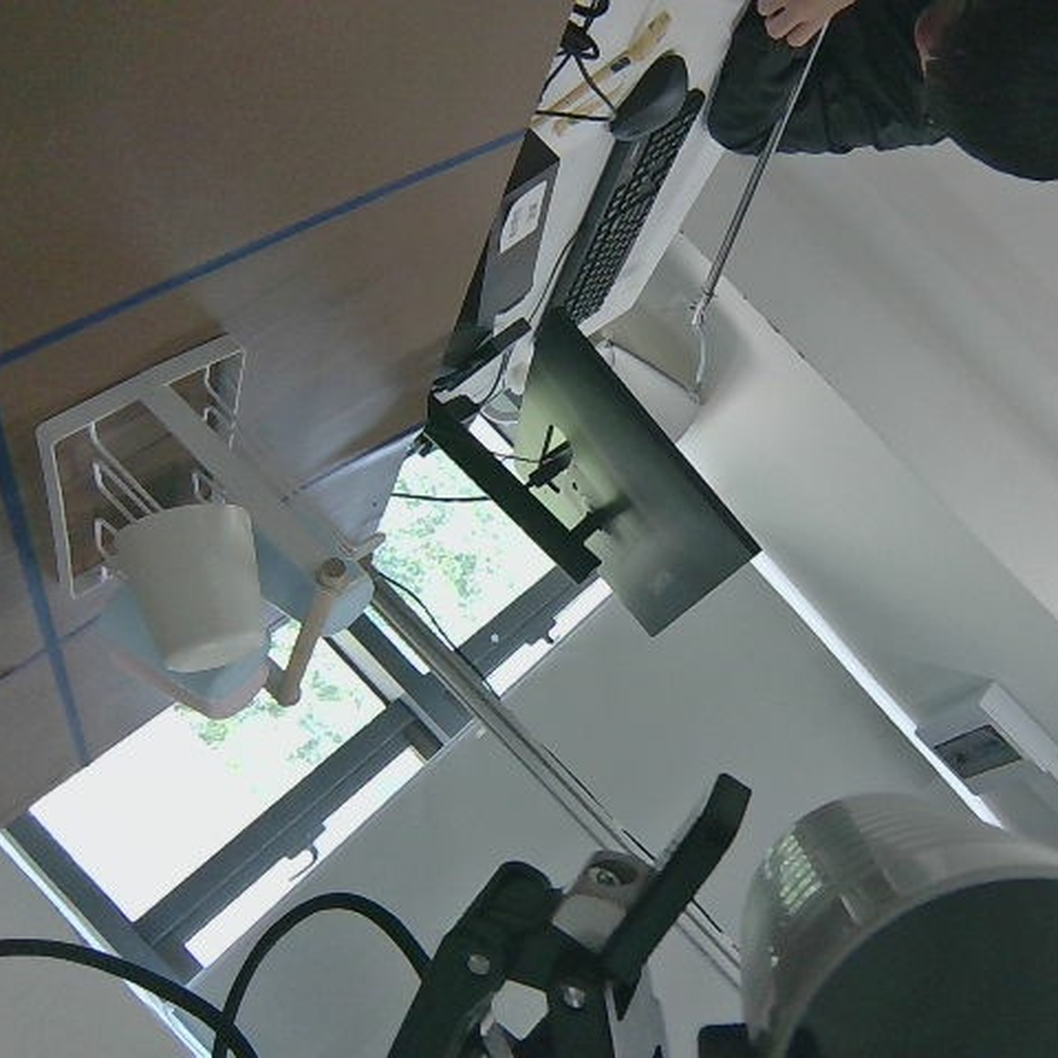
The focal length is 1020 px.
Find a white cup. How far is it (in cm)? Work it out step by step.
Position in the image: (186, 560)
Opposite edges: (178, 507), (203, 668)
Apparent size = sqrt((203 - 178)^2 + (668 - 507)^2) = 163 px
Physical size ≈ 9.4 cm
Distance = focal length * physical size / apparent size = 1020 * 9.4 / 163 = 58.8 cm
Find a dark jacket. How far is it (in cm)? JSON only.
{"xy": [862, 98], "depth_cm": 130.3}
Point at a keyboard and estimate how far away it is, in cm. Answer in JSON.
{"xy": [635, 170], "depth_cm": 123.0}
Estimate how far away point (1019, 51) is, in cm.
103.2
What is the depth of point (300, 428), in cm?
86.1
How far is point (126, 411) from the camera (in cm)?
62.5
